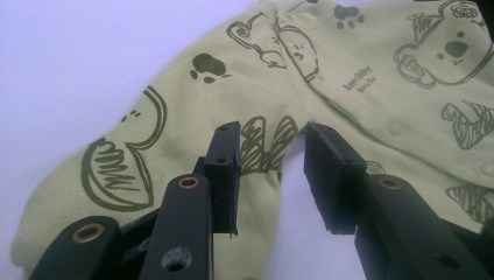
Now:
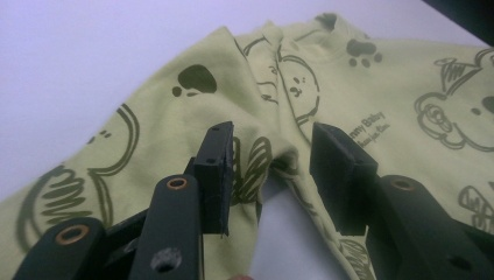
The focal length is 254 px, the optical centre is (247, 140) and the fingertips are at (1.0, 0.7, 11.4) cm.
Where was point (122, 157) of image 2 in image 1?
[153, 134]
